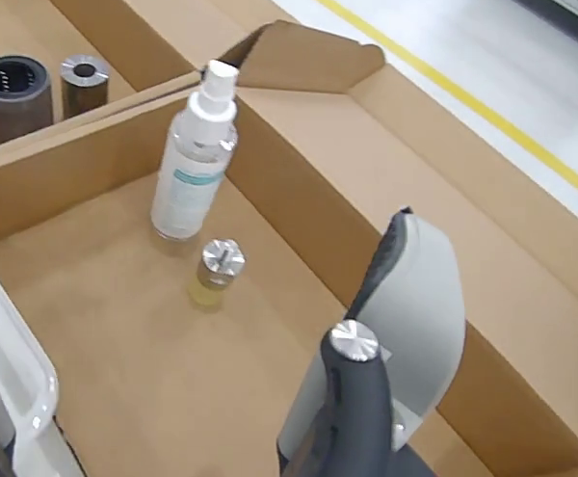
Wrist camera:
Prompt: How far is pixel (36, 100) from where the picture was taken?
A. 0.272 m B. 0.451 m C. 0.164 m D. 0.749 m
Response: A

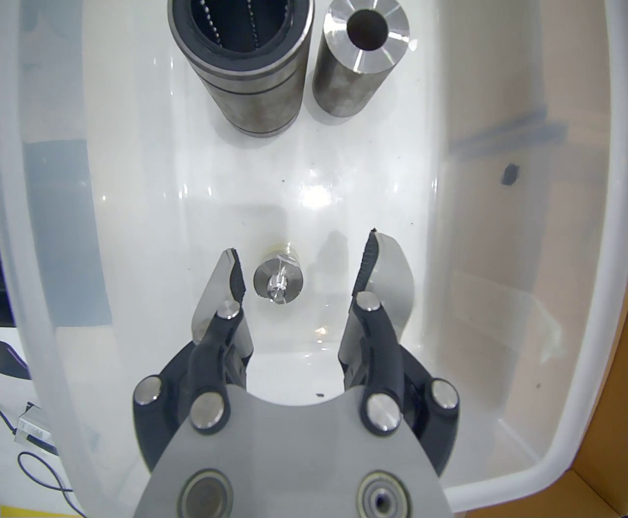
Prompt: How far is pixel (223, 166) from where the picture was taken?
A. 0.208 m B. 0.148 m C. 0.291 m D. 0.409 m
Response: B

